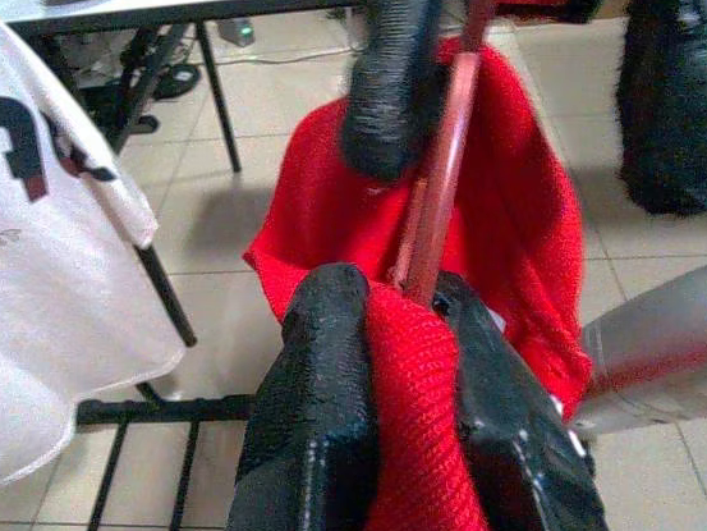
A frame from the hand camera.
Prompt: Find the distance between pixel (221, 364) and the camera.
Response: roughly 108.4 cm

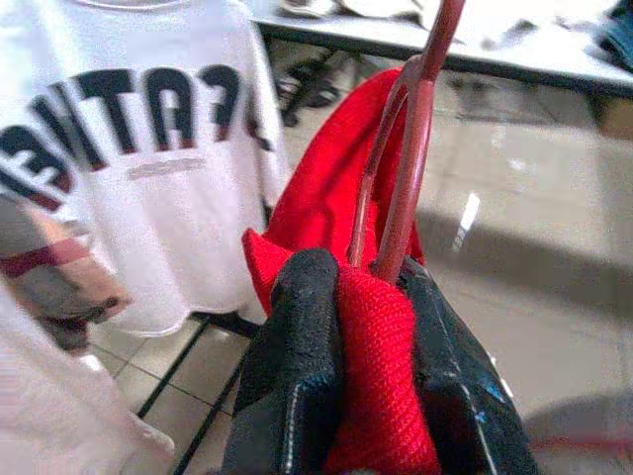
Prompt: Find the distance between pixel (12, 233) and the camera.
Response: roughly 28.6 cm

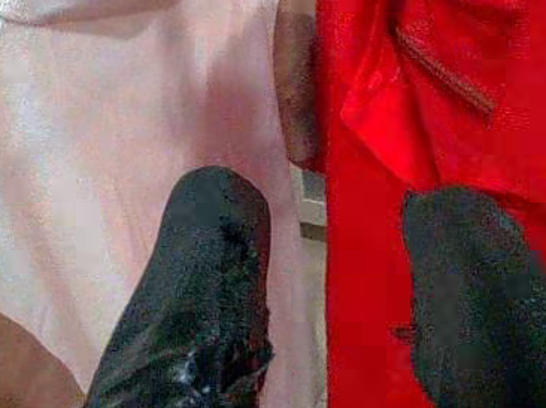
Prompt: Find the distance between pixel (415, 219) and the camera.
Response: roughly 9.7 cm

